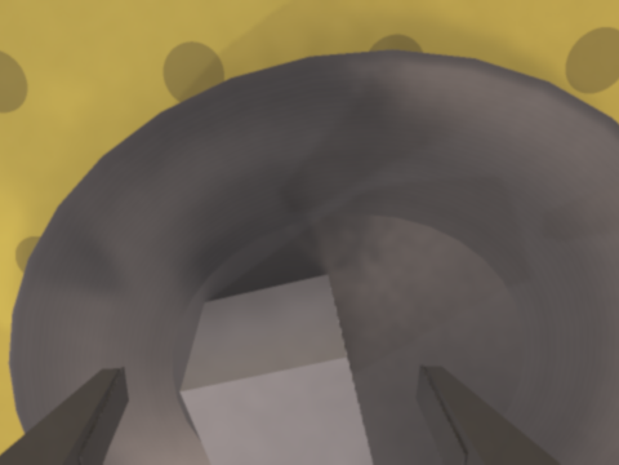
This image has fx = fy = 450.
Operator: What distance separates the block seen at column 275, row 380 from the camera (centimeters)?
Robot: 10.6 cm.
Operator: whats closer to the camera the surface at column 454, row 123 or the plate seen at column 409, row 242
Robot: Closer: the surface at column 454, row 123
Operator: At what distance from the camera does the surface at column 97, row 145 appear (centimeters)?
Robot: Looks like 12.5 cm.
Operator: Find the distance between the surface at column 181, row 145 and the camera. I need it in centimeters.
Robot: About 10.9 cm from the camera.
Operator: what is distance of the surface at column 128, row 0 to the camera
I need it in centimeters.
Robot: Roughly 11.2 cm.
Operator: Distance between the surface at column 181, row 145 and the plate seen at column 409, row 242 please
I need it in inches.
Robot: roughly 2.9 in
